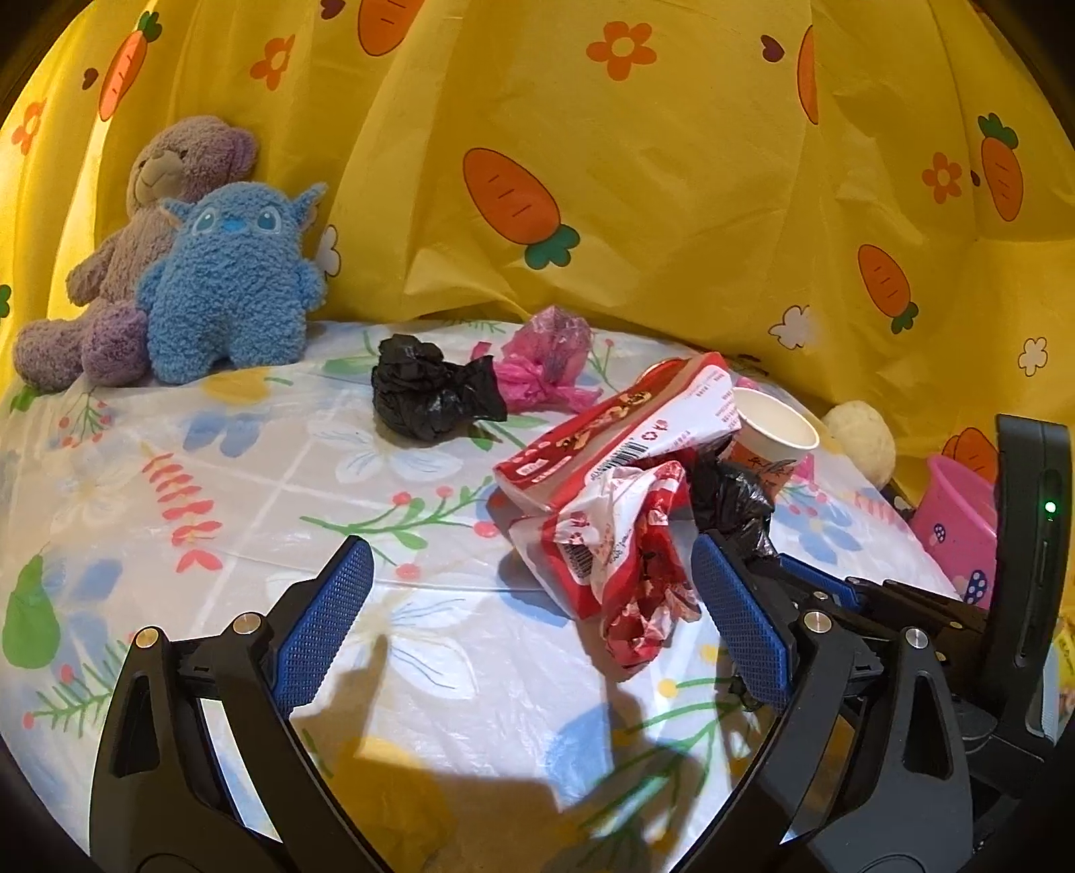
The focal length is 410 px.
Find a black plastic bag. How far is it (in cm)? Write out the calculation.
Position in the image: (423, 395)
Endpoints: (427, 441), (447, 362)
Size in pixels = √((447 − 427)² + (441 − 362)²) = 81 px
Real size ≈ 5.5 cm
Depth = focal length × real size ÷ size in pixels = 410 × 5.5 ÷ 81 = 27.8 cm
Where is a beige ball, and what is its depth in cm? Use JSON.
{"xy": [856, 426], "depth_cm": 41.9}
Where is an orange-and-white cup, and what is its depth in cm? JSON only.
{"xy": [774, 438], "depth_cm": 20.7}
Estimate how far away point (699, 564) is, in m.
0.105
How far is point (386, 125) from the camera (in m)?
0.269
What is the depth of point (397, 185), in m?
0.302
